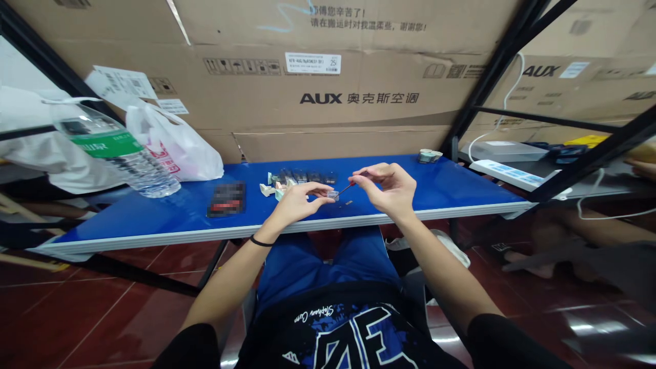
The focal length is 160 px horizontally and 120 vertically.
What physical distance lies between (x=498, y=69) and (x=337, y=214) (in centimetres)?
75.6

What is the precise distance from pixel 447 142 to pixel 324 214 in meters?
0.67

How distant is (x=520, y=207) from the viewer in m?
0.46

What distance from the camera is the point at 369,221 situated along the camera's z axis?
0.39 meters

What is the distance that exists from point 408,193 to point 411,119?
0.55 metres

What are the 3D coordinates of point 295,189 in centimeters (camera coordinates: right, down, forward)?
(-7.1, 0.9, 30.6)

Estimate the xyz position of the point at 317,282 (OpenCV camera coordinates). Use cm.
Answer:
(-4.1, 33.7, 43.3)

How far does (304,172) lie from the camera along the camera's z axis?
51.2 centimetres

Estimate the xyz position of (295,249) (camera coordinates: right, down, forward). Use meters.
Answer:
(-0.120, 0.266, 0.524)

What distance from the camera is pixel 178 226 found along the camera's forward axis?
0.53 metres

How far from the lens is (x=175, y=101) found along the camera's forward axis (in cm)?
47.8

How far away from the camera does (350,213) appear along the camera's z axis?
1.420 ft

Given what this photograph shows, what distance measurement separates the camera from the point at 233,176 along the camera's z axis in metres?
0.57

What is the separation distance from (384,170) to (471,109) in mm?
644

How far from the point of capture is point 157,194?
0.48 m

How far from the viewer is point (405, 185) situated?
0.799ft
